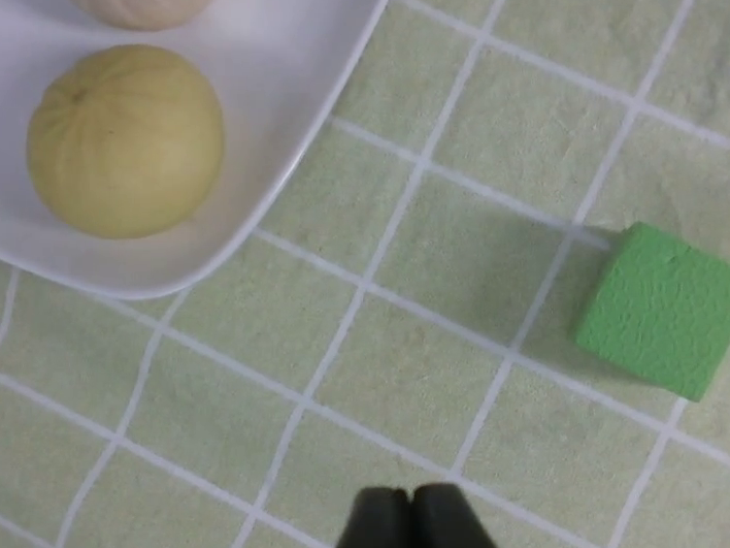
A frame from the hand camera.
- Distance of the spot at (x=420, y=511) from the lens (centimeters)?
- about 10.5cm
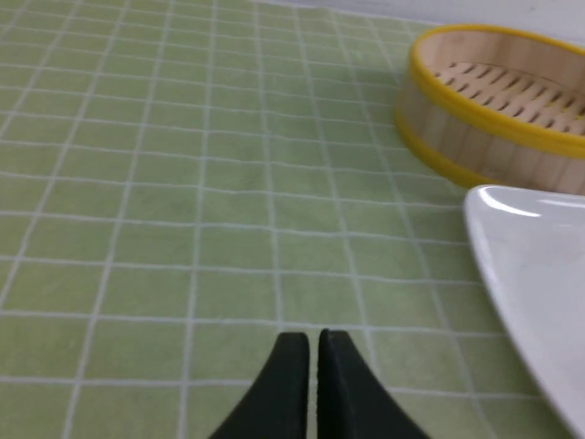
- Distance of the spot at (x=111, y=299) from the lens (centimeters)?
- about 29.3cm
